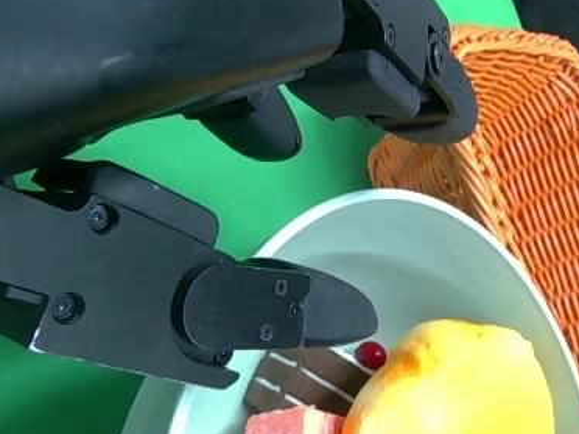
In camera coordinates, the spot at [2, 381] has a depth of 21.0 centimeters.
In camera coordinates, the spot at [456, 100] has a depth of 16.0 centimeters.
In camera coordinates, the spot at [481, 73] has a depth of 36.8 centimeters.
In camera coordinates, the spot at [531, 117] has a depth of 42.2 centimeters.
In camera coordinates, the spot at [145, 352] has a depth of 11.2 centimeters.
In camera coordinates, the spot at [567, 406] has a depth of 24.6 centimeters.
